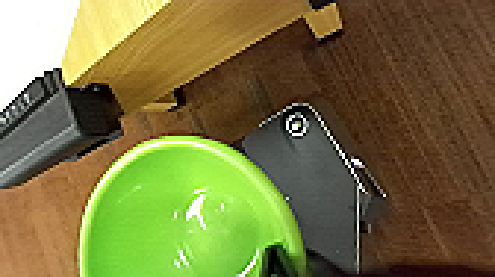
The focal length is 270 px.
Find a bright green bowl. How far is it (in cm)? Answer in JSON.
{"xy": [184, 213], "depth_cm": 17.8}
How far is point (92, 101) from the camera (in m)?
0.280
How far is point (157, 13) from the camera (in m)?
0.191
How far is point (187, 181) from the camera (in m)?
0.173
